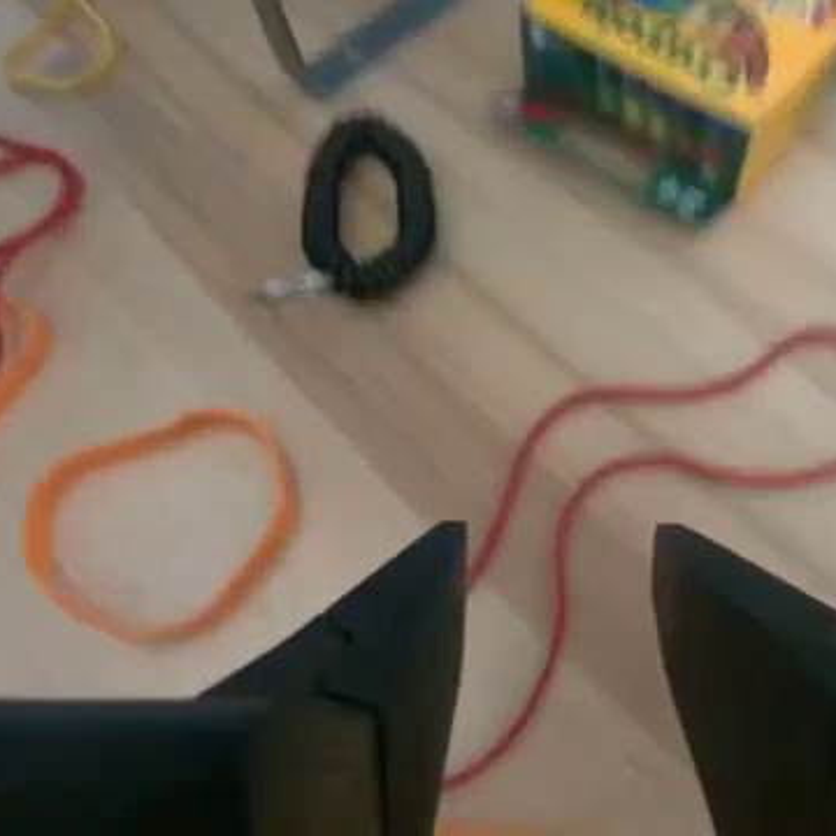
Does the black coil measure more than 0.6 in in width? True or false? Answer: true
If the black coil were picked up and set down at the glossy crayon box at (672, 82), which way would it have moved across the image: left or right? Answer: right
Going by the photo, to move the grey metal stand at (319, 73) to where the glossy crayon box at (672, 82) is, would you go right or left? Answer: right
